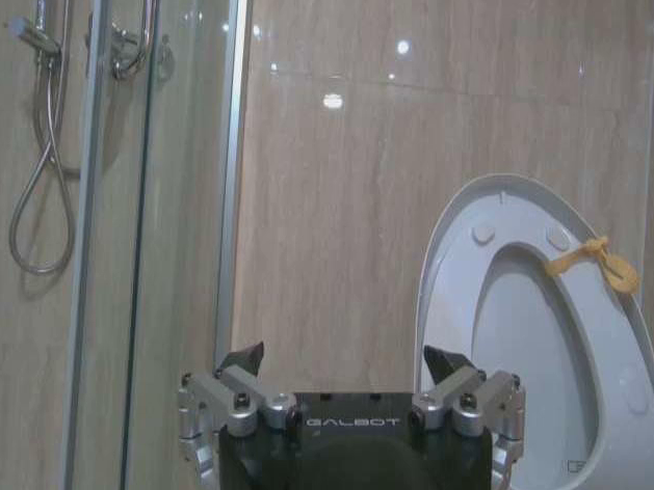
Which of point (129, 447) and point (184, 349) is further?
point (184, 349)

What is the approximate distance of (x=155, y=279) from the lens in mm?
532

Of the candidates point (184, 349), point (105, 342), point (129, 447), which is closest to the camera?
point (105, 342)

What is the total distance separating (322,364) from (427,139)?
51.5 centimetres

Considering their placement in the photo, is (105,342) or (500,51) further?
(500,51)

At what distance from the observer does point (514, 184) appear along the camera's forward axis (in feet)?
2.117

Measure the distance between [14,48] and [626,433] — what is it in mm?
1429

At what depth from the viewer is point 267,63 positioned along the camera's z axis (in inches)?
35.37

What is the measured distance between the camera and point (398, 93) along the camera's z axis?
0.889 m

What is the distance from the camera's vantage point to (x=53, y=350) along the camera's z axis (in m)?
0.819

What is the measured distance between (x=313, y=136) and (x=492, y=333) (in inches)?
21.78

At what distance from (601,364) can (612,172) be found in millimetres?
543

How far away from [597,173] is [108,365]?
111.1 centimetres

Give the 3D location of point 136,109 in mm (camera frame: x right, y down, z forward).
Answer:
(-273, -146, 483)

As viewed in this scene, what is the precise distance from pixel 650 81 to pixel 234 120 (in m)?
1.085

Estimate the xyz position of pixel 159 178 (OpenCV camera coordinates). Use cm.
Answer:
(-26.4, -7.9, 52.9)

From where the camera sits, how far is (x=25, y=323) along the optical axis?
32.30 inches

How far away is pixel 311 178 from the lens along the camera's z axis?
2.882 ft

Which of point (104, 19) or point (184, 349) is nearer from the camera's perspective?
point (104, 19)

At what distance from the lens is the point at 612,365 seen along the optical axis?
0.521 meters

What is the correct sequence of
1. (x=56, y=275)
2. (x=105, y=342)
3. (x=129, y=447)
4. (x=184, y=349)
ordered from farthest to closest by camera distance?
1. (x=56, y=275)
2. (x=184, y=349)
3. (x=129, y=447)
4. (x=105, y=342)

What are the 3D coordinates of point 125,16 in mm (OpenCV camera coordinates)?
(-294, -250, 491)

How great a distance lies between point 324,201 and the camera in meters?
0.874
